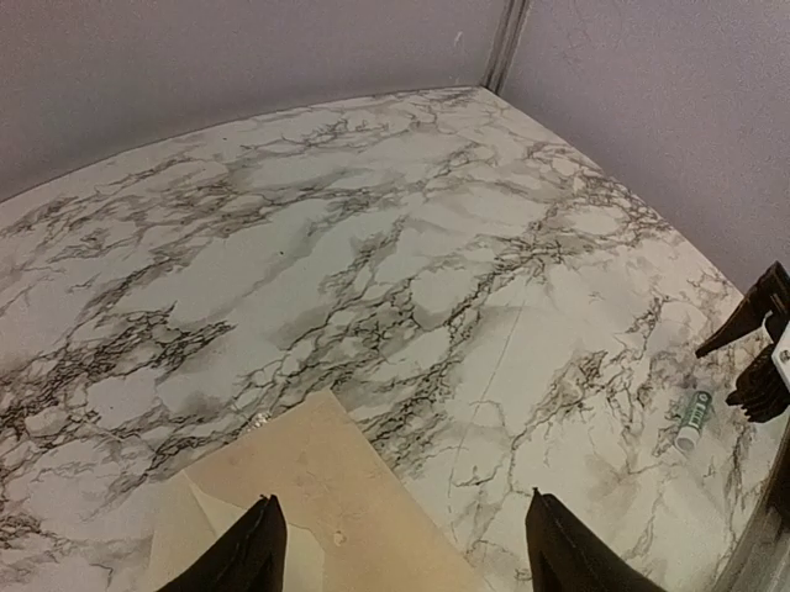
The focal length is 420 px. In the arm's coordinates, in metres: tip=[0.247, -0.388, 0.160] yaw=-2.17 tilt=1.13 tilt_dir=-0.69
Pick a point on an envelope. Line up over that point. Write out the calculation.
Envelope: pixel (361, 537)
Going straight down, the gripper lands at: (360, 562)
Offset right in the picture: about 0.000 m
Offset up in the picture: about 0.016 m
Picture right, in the arm's axes = (cos(yaw), sin(yaw)) = (cos(-2.17), sin(-2.17)) = (-0.564, -0.826)
Picture up, in the arm's axes = (-sin(yaw), cos(yaw)) = (0.826, -0.564)
Move = offset right * picture right + offset up * picture up = 0.000 * (-0.564, -0.826) + 0.016 * (0.826, -0.564) = (0.013, -0.009) m
Goal = tip + move = (0.247, -0.388) + (0.013, -0.009) = (0.260, -0.397) m
Distance to move = sqrt(0.013^2 + (-0.009)^2) = 0.016 m
Lined up already (within 0.02 m)? 0.016 < 0.02, so yes
